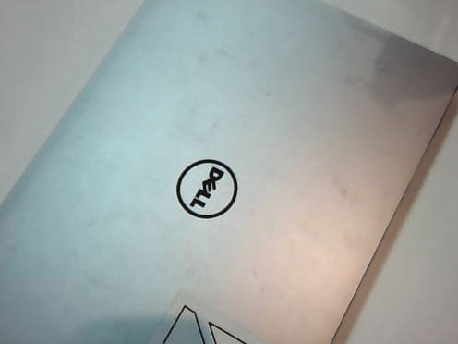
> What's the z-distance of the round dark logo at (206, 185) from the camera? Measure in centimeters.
27.5 cm
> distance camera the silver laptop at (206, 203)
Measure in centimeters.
27.2 cm
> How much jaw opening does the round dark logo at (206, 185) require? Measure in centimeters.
3.9 cm
